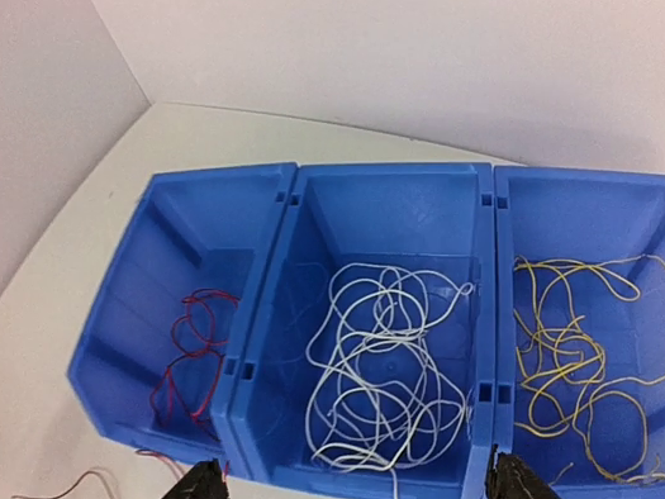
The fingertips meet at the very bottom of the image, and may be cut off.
For the next grasp on the blue bin at 590,217, shift left or shift right?
right
how far is the blue bin at 590,217 in front of gripper along the direction its pointing
Round it.
24 cm
